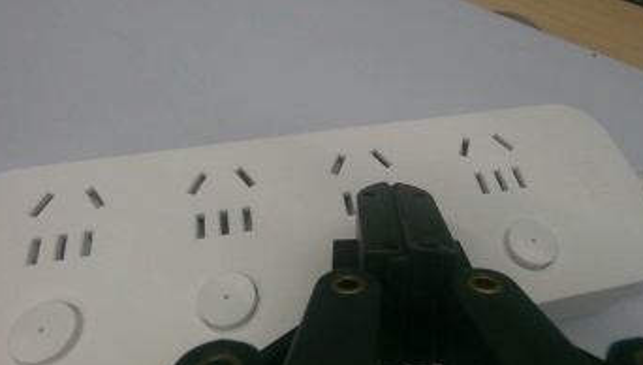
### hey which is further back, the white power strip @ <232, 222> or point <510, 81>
Point <510, 81> is farther.

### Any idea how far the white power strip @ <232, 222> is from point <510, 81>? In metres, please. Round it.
That's roughly 0.15 metres.

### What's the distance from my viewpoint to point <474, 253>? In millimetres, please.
111 millimetres.

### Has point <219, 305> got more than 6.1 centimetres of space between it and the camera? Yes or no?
Yes

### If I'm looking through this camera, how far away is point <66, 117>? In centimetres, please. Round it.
18 centimetres, roughly.

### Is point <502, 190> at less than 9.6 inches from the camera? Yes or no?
Yes

